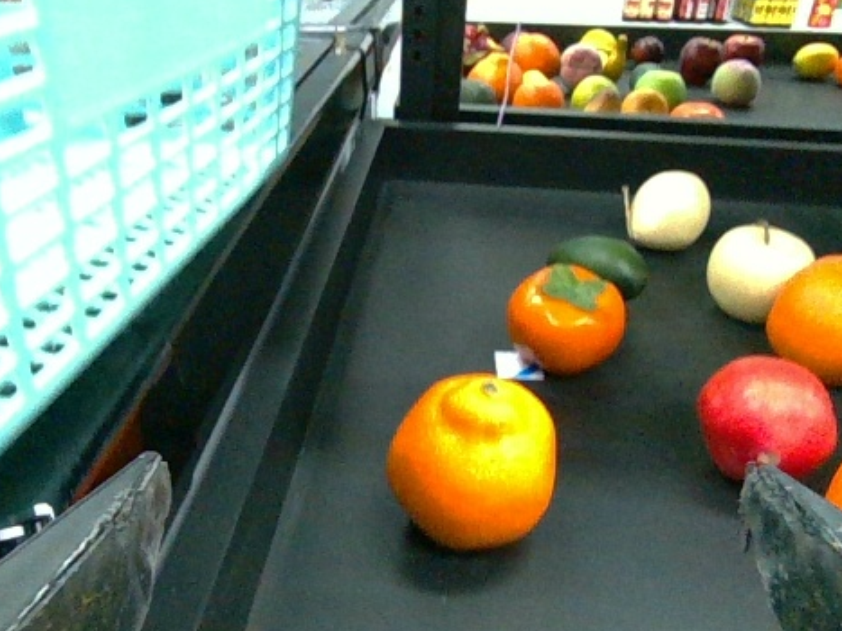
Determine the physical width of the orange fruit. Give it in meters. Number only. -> 0.096
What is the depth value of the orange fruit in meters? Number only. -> 0.387
